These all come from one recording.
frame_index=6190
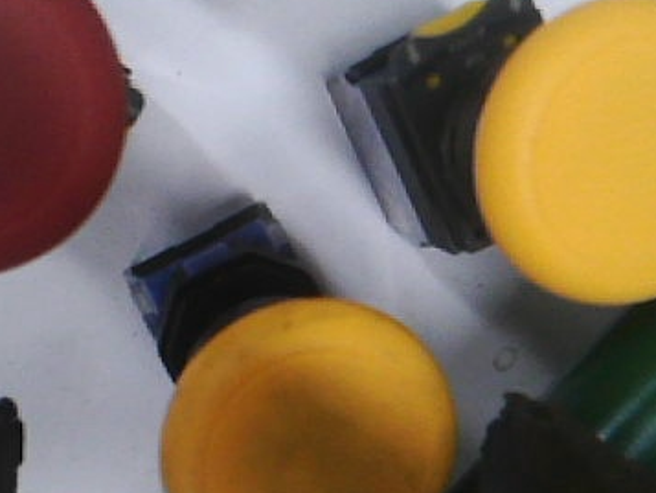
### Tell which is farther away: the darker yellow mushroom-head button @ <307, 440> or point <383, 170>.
Point <383, 170>.

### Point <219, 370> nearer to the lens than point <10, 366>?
Yes.

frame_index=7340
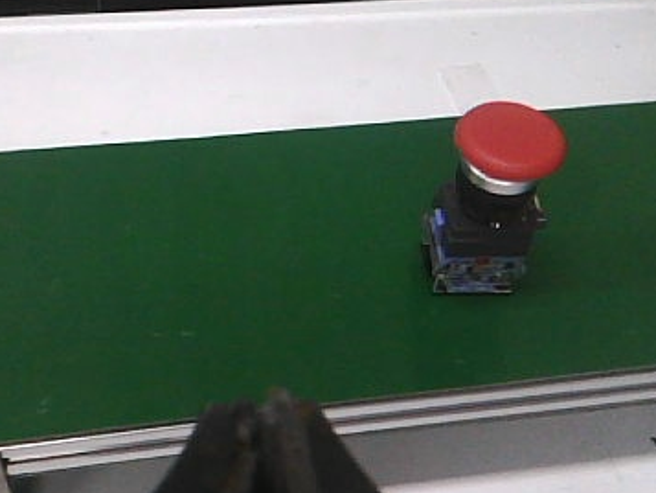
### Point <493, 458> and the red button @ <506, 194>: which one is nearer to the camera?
The red button @ <506, 194>.

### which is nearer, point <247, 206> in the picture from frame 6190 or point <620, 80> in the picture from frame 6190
Point <620, 80> in the picture from frame 6190.

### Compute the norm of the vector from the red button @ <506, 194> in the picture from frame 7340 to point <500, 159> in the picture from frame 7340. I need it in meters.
0.014 m.

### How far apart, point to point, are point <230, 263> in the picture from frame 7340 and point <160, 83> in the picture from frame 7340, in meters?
0.216 m.

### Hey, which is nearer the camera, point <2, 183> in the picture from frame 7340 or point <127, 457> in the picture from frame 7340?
Point <127, 457> in the picture from frame 7340.

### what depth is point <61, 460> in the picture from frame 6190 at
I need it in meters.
0.182 m.

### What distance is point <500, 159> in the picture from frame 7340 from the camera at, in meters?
0.326 m.

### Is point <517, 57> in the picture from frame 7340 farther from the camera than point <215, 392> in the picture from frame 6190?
Yes.

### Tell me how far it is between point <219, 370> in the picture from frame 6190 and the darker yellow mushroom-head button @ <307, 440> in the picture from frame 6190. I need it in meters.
0.014 m.

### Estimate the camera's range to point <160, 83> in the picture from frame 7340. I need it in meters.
0.548 m.

